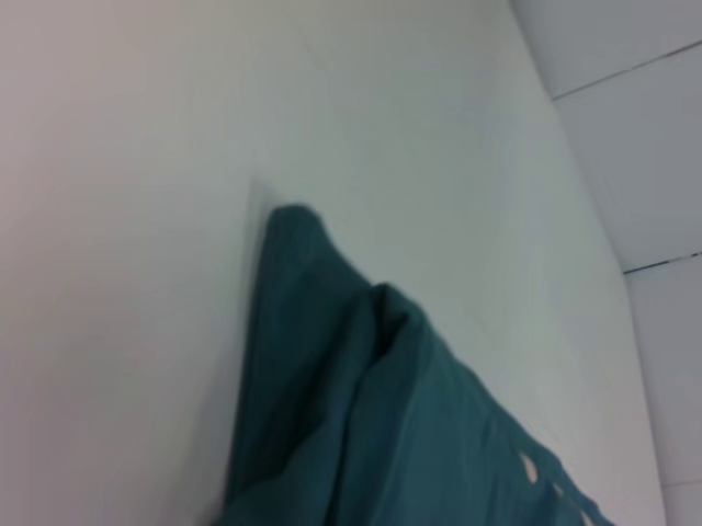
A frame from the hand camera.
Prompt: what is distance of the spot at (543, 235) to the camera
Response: About 67.2 cm

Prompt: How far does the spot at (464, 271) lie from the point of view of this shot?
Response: About 42.6 cm

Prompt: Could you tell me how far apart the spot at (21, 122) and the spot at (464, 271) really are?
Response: About 30.7 cm

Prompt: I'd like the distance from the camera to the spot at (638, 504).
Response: About 72.5 cm

